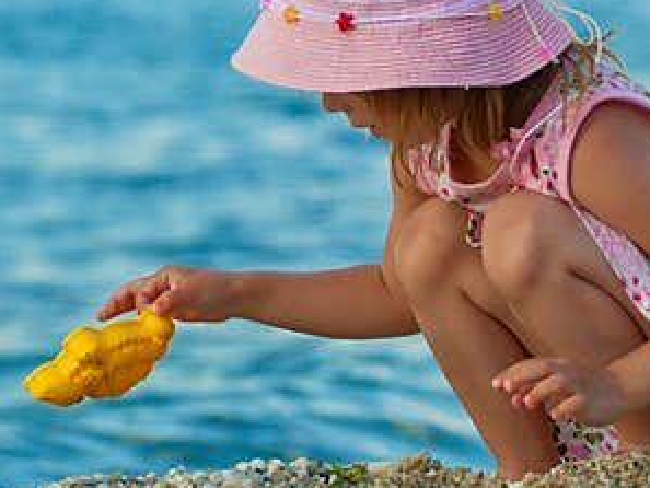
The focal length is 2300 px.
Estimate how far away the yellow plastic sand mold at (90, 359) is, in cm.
390.0
